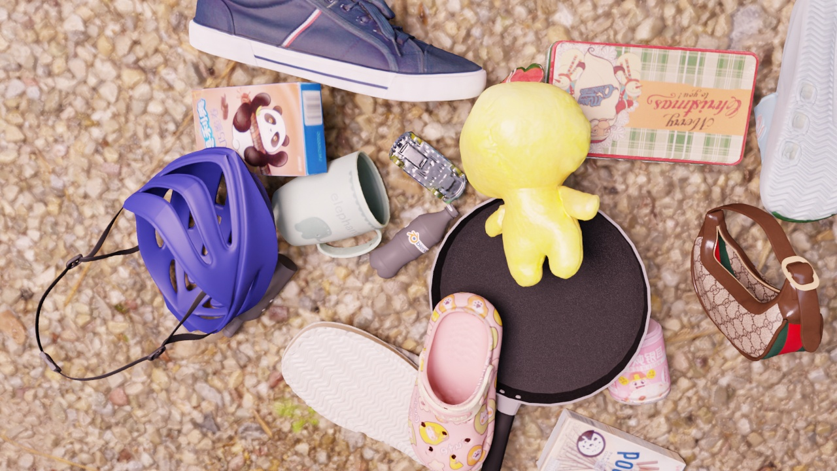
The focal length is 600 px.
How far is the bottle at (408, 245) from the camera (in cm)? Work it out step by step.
Opposite edges: (375, 270), (456, 209)
Actual size ~ 11.0 cm
Size in pixels = sqrt((456 - 375)**2 + (270 - 209)**2) = 101 px
Depth = focal length * actual size / size in pixels = 600 * 11.0 / 101 = 65.3 cm
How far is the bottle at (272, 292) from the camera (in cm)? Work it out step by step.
Opposite edges: (289, 258), (229, 337)
Actual size ~ 11.1 cm
Size in pixels = sqrt((289 - 229)**2 + (337 - 258)**2) = 99 px
Depth = focal length * actual size / size in pixels = 600 * 11.1 / 99 = 67.3 cm
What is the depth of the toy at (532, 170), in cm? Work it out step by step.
Opposite edges: (498, 83), (537, 283)
Actual size ~ 19.1 cm
Size in pixels = sqrt((537 - 498)**2 + (283 - 83)**2) = 204 px
Depth = focal length * actual size / size in pixels = 600 * 19.1 / 204 = 56.2 cm
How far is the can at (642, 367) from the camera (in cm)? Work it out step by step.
Opposite edges: (660, 324), (614, 399)
Actual size ~ 9.6 cm
Size in pixels = sqrt((660 - 614)**2 + (399 - 324)**2) = 88 px
Depth = focal length * actual size / size in pixels = 600 * 9.6 / 88 = 65.5 cm
